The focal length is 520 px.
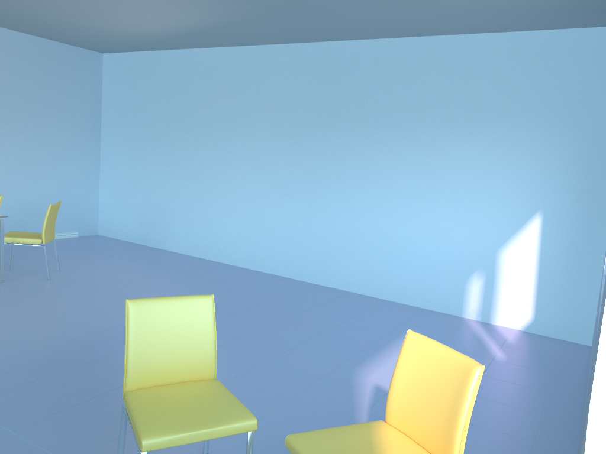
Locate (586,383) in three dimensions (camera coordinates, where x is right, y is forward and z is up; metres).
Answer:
(1.80, 3.33, -0.99)

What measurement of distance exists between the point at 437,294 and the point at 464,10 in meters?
2.38

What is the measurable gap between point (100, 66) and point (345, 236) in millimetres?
4344

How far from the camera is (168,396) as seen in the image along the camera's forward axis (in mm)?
1915

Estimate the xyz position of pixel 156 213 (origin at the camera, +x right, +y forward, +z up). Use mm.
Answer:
(-1883, 6748, 171)

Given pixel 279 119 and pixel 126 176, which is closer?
pixel 279 119

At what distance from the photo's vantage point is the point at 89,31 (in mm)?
5819

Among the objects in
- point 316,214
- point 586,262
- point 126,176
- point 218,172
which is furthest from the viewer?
point 126,176

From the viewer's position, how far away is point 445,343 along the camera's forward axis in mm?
3887

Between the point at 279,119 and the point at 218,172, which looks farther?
the point at 218,172

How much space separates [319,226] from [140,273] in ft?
6.19

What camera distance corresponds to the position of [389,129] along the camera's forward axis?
16.5ft

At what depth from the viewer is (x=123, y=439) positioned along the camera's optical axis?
2.01m

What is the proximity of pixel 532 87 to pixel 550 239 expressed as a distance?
1280 millimetres

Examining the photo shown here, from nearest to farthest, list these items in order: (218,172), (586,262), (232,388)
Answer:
(232,388) < (586,262) < (218,172)

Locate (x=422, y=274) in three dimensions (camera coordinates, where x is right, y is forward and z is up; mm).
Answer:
(1094, 4815, -437)

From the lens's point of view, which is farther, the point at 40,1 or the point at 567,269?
the point at 40,1

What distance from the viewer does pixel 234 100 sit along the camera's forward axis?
19.6ft

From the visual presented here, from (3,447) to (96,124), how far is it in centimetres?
576

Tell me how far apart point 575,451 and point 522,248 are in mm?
2158

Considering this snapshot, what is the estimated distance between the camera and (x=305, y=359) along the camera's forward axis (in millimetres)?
3376

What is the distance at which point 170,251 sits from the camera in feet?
21.7

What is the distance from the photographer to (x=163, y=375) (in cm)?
202
